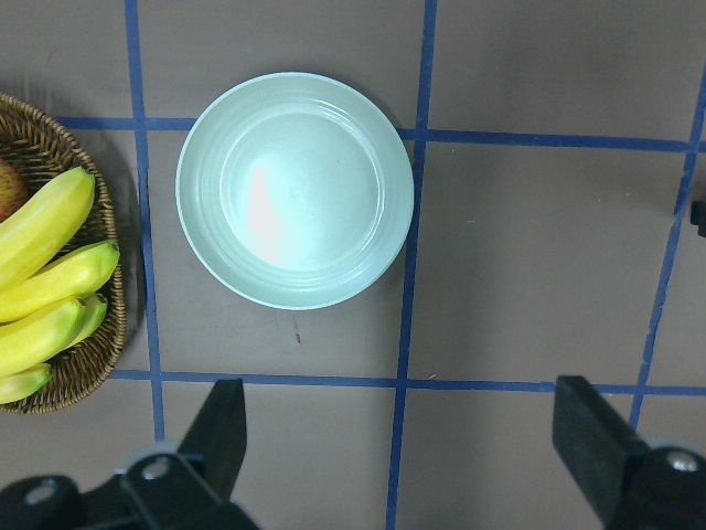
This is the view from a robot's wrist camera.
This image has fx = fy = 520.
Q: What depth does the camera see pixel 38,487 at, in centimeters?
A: 9.2
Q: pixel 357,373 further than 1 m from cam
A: No.
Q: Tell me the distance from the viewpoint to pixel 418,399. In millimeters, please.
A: 511
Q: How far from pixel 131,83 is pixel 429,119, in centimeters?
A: 25.0
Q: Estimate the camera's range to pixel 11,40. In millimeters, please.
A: 416
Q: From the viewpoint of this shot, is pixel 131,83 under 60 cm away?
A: Yes.
